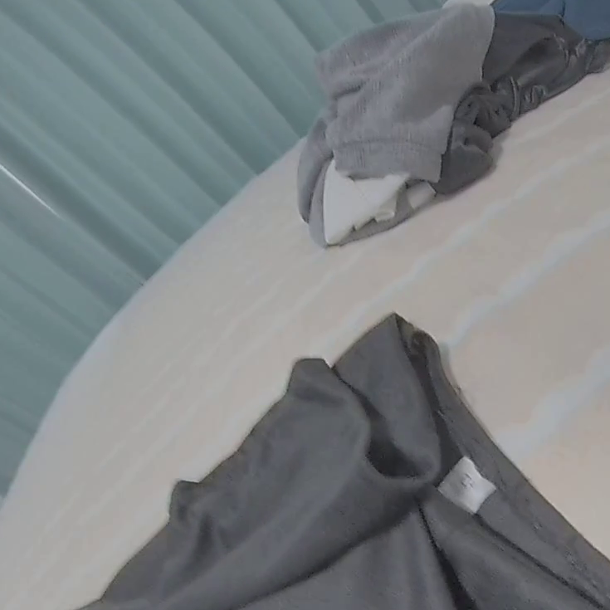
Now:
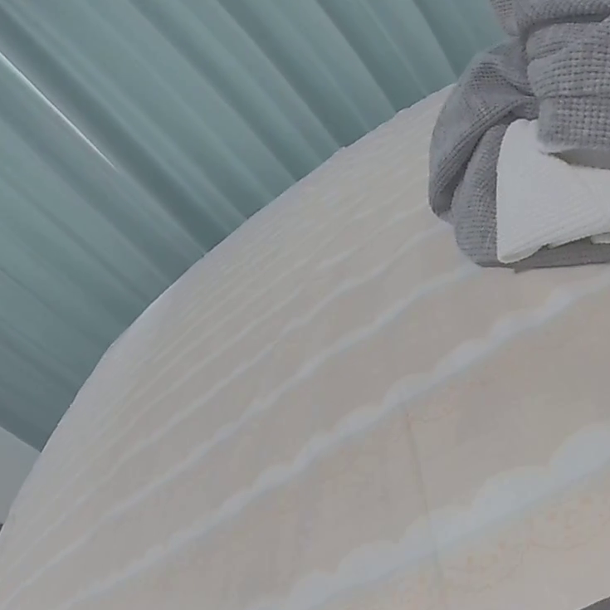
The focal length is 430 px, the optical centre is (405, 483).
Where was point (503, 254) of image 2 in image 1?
[328, 239]
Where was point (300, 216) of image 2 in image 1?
[222, 238]
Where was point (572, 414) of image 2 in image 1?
[350, 305]
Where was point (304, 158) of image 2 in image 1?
[225, 186]
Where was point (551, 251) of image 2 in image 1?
[357, 230]
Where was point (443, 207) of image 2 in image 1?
[306, 215]
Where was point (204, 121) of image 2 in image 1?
[132, 164]
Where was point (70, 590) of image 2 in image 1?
[69, 528]
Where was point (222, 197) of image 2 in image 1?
[156, 229]
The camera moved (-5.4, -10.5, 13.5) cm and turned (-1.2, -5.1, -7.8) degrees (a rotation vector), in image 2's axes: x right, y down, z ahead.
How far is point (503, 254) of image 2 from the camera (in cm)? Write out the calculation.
In image 1: (328, 239)
Lens distortion: too large to triangulate
Depth: about 18.9 cm
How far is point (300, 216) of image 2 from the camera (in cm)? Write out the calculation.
In image 1: (222, 238)
Lens distortion: too large to triangulate
Depth: about 59.0 cm
